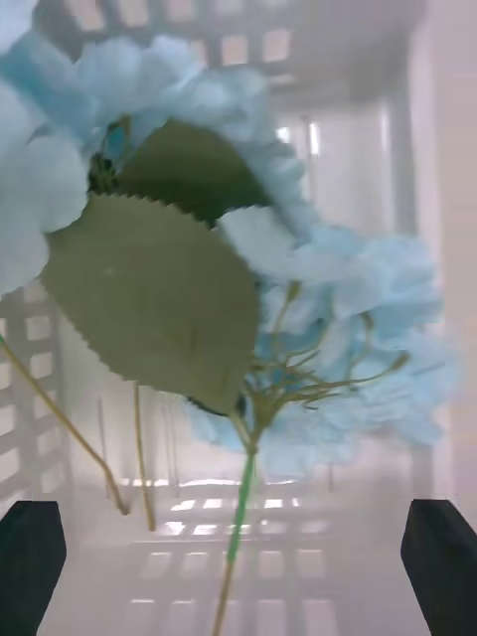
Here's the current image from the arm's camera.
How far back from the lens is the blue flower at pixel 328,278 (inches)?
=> Approximately 5.9 inches.
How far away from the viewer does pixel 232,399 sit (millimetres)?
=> Approximately 181 millimetres.
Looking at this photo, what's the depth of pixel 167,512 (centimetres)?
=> Approximately 27.5 centimetres.
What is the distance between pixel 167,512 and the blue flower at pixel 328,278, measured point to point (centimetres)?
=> Approximately 21.5 centimetres.
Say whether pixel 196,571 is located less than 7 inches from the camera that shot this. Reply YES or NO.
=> NO.
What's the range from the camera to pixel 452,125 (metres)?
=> Approximately 0.258 metres.
